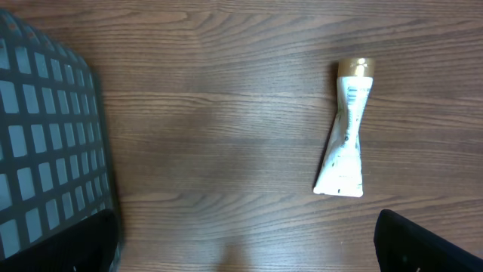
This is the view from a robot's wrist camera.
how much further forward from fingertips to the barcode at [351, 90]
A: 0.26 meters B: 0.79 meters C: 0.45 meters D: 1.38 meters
A
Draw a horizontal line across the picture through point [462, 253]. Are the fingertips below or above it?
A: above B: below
A
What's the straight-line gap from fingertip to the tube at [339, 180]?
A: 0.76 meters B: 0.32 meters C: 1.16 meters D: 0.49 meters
B
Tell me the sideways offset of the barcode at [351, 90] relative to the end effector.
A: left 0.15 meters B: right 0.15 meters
B
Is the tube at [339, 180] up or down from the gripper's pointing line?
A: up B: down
B
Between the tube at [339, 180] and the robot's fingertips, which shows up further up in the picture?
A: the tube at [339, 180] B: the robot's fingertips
A
